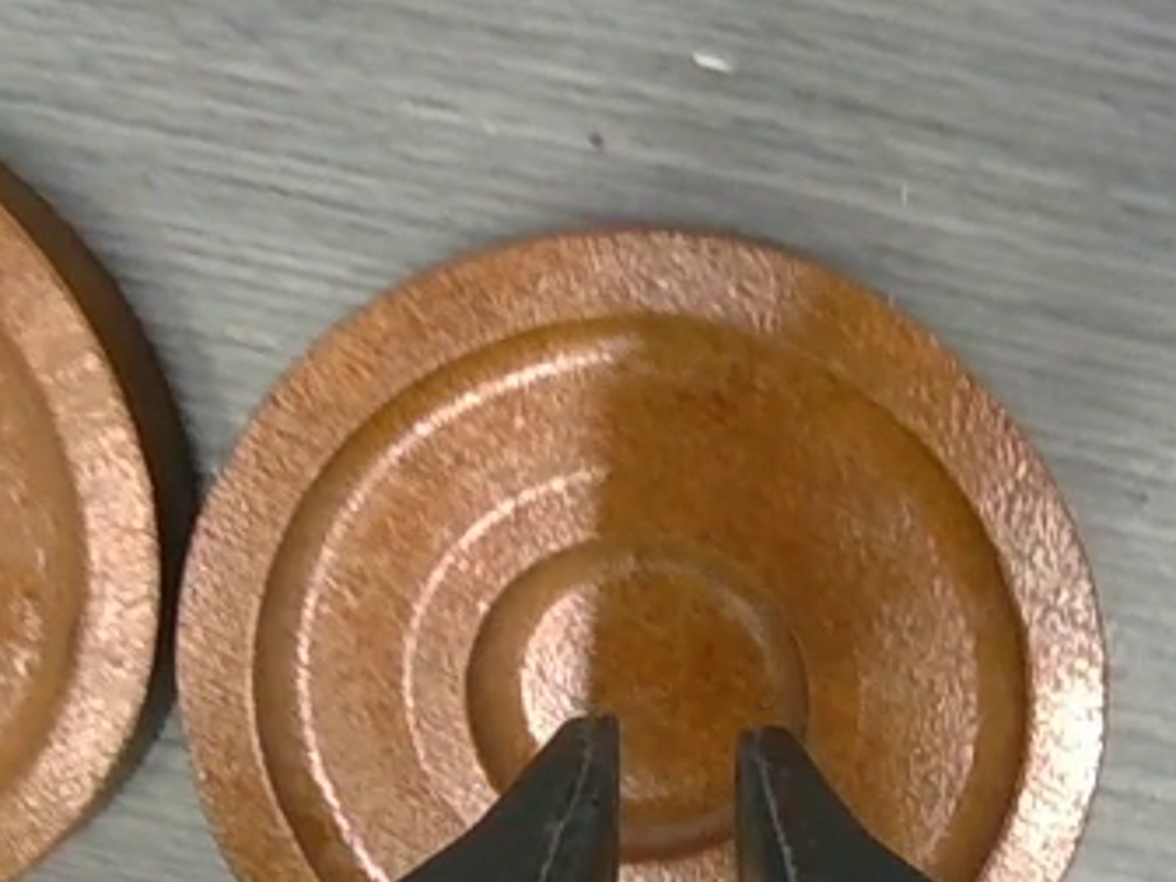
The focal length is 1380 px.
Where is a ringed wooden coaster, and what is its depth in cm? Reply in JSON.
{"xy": [659, 481], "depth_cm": 15.7}
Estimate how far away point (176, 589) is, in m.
0.168
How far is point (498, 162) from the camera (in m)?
0.159
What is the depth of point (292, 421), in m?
0.156
